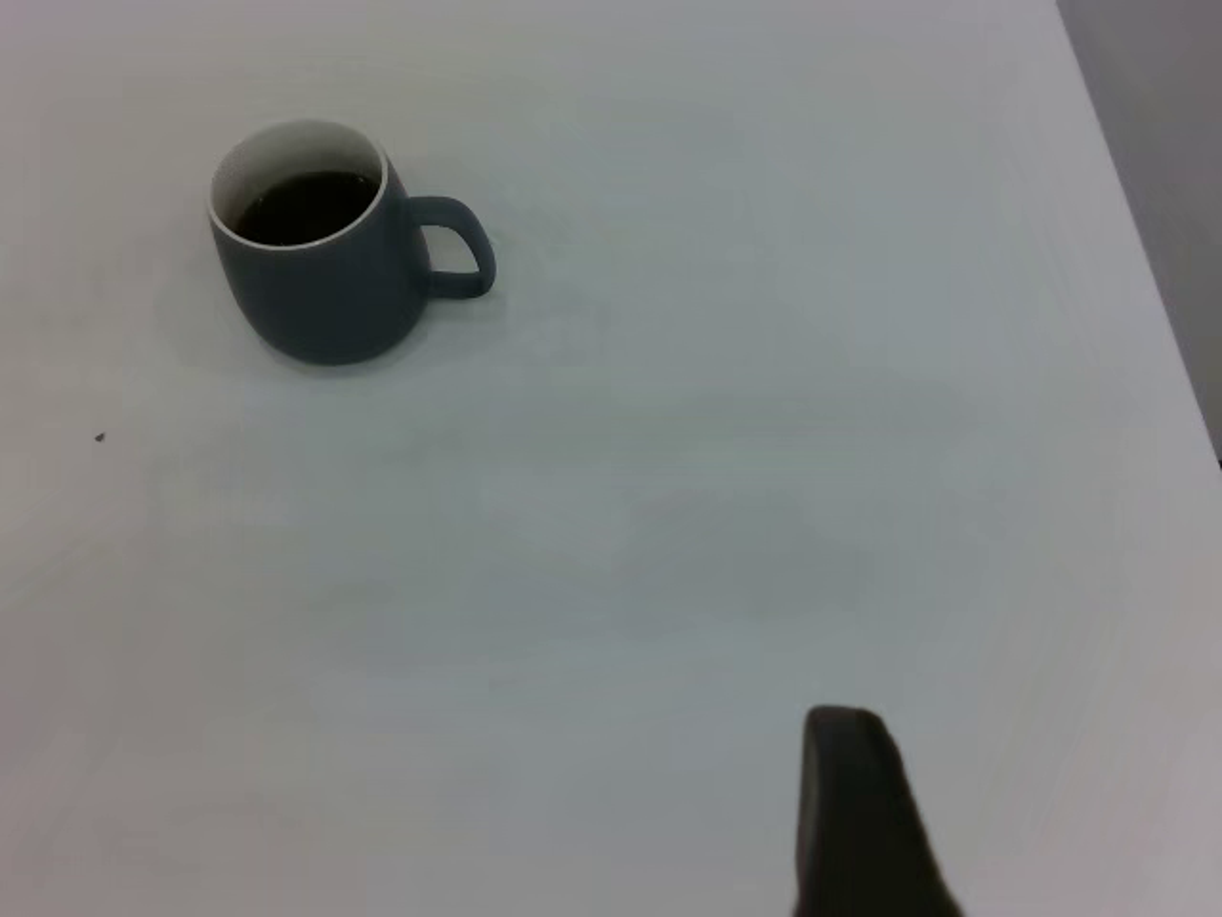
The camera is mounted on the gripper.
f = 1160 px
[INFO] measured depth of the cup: 52 cm
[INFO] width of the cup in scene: 9 cm
